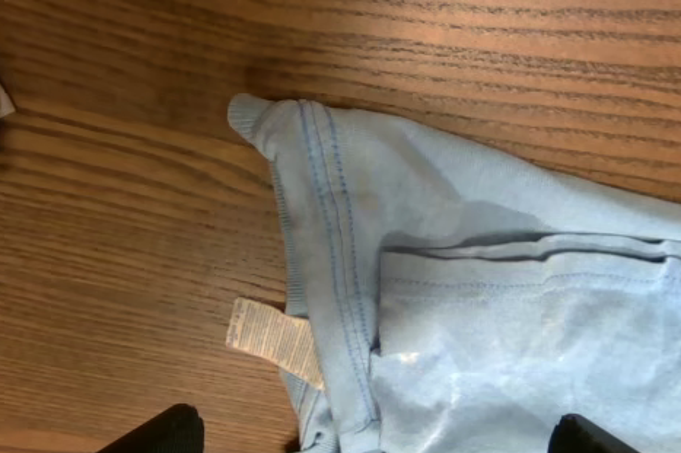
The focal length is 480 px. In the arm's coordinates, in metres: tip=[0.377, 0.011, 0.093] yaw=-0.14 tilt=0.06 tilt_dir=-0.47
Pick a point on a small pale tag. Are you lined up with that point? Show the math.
Small pale tag: pixel (271, 335)
Where the gripper would land: (362, 231)
Error right in the picture ≈ -0.040 m
Error up in the picture ≈ -0.049 m
Picture right, in the arm's axes = (cos(yaw), sin(yaw)) = (cos(-0.14), sin(-0.14)) = (0.990, -0.140)
Picture up, in the arm's axes = (-sin(yaw), cos(yaw)) = (0.140, 0.990)
Move = error right × picture right + error up × picture up = -0.040 × (0.990, -0.140) + (-0.049) × (0.140, 0.990) = (-0.046, -0.043) m
Target = tip + move = (0.377, 0.011) + (-0.046, -0.043) = (0.331, -0.032) m
Length of the move = √((-0.046)² + (-0.043)²) = 0.063 m
Lined up (within 0.02 m)? 0.063 ≥ 0.02, so no
